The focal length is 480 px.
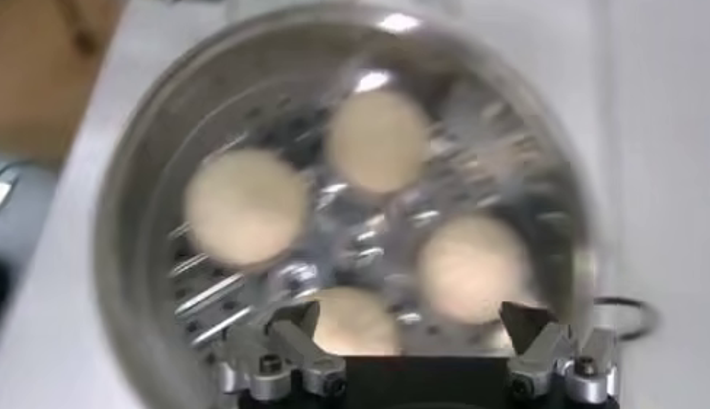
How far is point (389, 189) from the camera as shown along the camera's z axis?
0.341 m

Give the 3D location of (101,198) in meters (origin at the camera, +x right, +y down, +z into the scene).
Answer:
(-0.134, -0.003, 0.262)

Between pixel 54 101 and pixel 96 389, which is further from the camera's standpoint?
pixel 54 101

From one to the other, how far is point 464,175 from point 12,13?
4.755ft

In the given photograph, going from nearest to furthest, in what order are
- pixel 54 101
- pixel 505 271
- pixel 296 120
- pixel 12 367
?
pixel 505 271
pixel 296 120
pixel 12 367
pixel 54 101

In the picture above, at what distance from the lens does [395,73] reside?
1.210 feet

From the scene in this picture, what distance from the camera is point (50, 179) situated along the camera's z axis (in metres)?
0.974

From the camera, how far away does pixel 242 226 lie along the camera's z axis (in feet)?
0.989

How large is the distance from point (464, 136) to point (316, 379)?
266 millimetres

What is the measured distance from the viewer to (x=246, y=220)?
30.1cm

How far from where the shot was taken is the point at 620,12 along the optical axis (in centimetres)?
62.2

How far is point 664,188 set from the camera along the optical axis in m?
0.548

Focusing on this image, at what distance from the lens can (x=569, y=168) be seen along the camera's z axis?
1.005 ft

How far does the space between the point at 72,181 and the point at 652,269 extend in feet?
2.048

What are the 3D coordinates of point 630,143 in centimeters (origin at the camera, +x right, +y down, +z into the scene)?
(34.1, -7.6, 56.3)

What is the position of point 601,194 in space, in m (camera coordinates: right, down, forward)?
(0.303, -0.012, 0.563)

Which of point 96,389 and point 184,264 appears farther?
point 96,389

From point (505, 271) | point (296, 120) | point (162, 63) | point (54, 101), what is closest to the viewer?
point (505, 271)

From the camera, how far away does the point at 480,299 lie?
1.013 ft

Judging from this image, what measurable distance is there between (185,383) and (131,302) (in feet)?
0.183

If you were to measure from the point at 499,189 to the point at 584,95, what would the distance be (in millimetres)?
343

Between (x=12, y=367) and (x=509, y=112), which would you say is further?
(x=12, y=367)

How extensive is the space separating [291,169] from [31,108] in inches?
47.70
